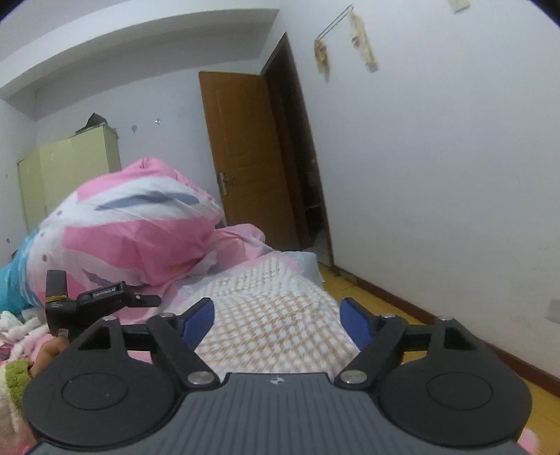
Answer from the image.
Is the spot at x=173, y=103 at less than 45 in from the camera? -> No.
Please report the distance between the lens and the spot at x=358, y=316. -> 112 mm.
